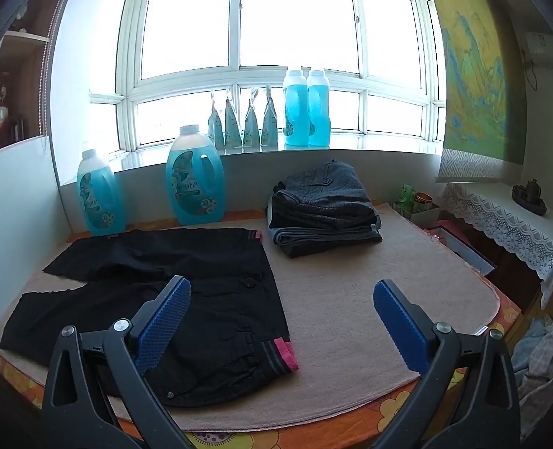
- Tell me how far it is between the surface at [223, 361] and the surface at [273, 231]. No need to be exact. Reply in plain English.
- The surface at [223, 361] and the surface at [273, 231] are 11 inches apart.
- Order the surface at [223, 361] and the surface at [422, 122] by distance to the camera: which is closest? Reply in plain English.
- Checking the surface at [223, 361] against the surface at [422, 122], the one with less depth is the surface at [223, 361].
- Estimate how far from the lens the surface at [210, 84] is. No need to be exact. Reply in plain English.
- The z-distance from the camera to the surface at [210, 84] is 42 inches.
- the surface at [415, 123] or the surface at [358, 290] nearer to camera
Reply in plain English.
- Comparing the surface at [415, 123] with the surface at [358, 290], the nearer to the camera is the surface at [358, 290].
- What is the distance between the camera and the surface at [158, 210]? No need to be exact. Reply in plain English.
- The estimated depth of the surface at [158, 210] from the camera is 24 inches.
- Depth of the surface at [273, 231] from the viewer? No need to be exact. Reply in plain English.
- Measured from the camera, the surface at [273, 231] is 18 inches away.
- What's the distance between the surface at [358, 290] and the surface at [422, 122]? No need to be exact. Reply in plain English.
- The actual distance between the surface at [358, 290] and the surface at [422, 122] is close to 71 inches.
